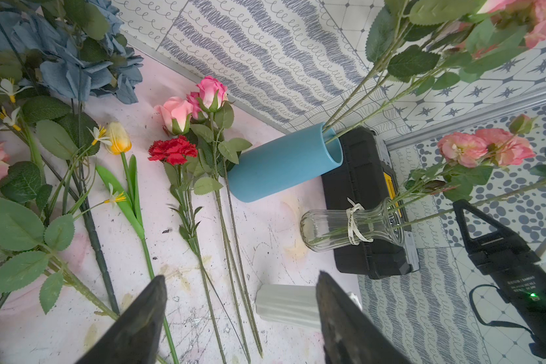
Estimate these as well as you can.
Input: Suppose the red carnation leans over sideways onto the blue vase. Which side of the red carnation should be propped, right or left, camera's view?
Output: right
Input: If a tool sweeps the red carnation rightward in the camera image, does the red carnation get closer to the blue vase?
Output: yes
